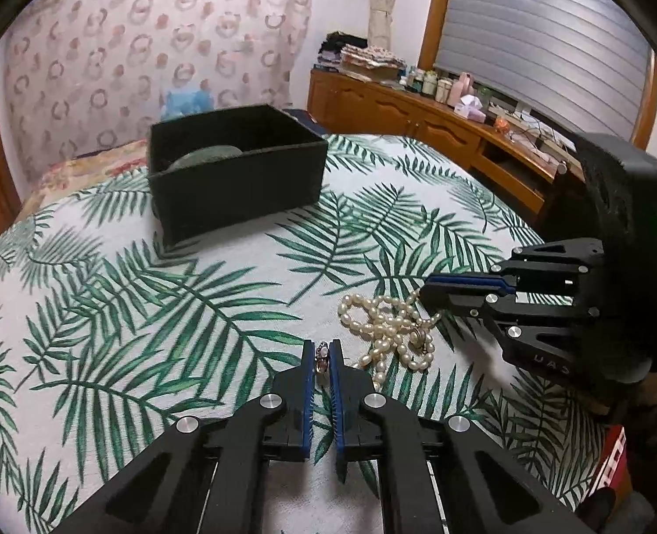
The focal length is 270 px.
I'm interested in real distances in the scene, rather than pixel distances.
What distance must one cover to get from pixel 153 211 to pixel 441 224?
0.260m

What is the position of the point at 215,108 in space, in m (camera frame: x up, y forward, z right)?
(1.182, 1.620, -0.818)

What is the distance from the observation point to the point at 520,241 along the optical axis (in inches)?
10.05

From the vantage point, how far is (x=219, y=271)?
0.531ft

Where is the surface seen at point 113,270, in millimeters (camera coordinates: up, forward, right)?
(0, 146, -151)

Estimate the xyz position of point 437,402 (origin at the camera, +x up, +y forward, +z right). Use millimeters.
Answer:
(-72, 124, 60)

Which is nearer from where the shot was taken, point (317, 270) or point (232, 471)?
point (232, 471)

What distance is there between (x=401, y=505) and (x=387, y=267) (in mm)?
158

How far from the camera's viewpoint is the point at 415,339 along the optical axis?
0.149 meters

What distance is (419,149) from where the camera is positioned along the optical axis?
0.376 m

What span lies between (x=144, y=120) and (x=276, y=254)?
2020 mm

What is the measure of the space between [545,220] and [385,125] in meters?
1.113

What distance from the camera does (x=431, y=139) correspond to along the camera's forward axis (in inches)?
47.29

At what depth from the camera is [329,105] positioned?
1.779 metres

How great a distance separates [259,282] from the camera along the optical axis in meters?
0.161

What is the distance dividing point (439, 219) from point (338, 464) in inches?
8.77

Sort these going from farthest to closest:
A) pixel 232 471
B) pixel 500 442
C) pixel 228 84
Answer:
1. pixel 228 84
2. pixel 500 442
3. pixel 232 471

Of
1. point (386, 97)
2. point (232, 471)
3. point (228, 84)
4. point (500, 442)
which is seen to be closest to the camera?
point (232, 471)

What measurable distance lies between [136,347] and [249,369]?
6.7cm

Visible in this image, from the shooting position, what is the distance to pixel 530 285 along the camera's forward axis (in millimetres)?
139

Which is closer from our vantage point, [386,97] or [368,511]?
[368,511]

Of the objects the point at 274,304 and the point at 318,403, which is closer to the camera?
the point at 318,403

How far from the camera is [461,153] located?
3.560 feet
